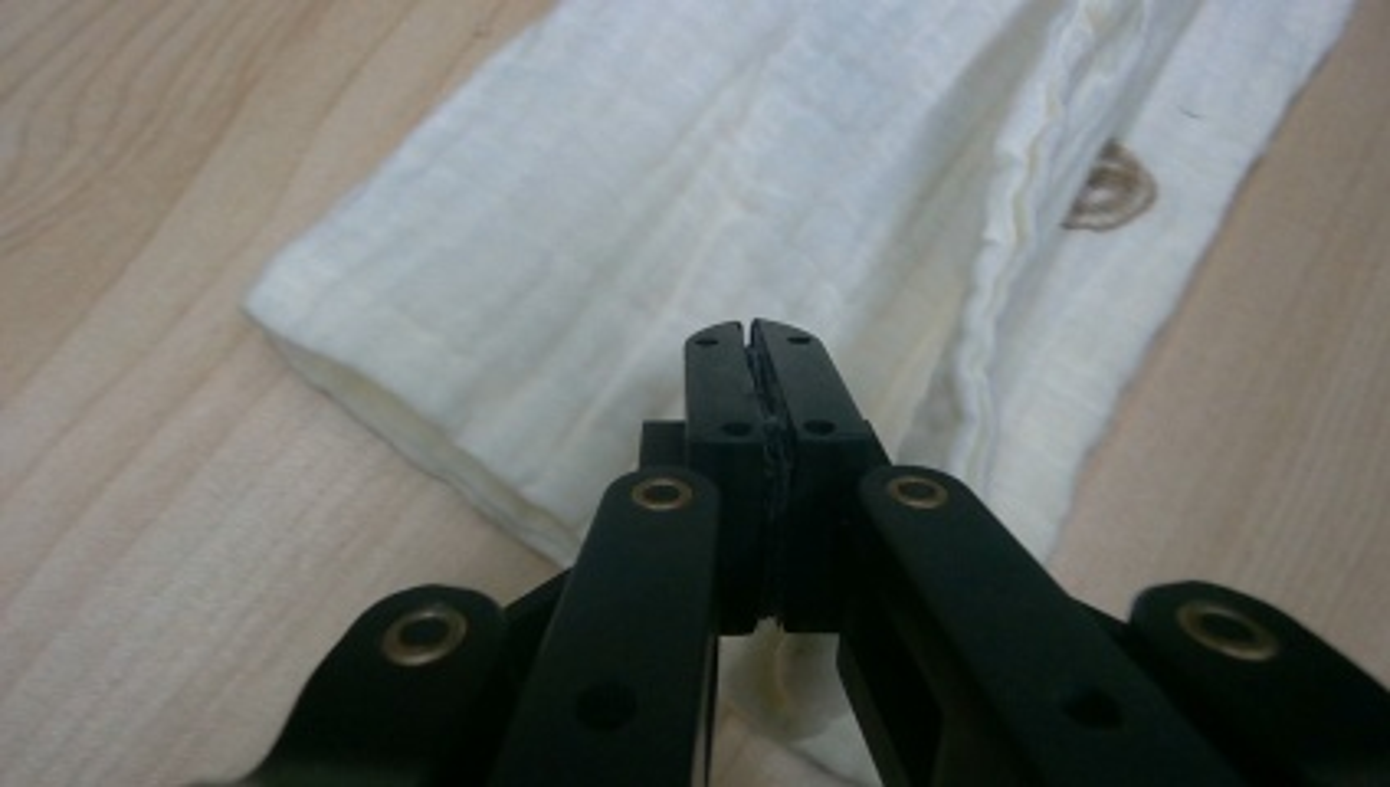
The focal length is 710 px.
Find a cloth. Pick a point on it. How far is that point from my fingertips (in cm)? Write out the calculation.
Where the fingertips would meet: pixel (758, 406), depth ≈ 11.2 cm
Cloth: pixel (814, 165), depth ≈ 14.7 cm
Ahead = object depth - fingertip depth = 14.7 - 11.2 = 3.5 cm
Right of the fingertips ≈ 1.5 cm
Down from the fingertips ≈ -4.9 cm
Total distance = √(ahead² + right² + down²) = √(3.5² + 1.5² + (-4.9)²) = 6.2 cm
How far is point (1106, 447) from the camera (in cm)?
13.4
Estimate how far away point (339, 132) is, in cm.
13.8
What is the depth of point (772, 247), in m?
0.14
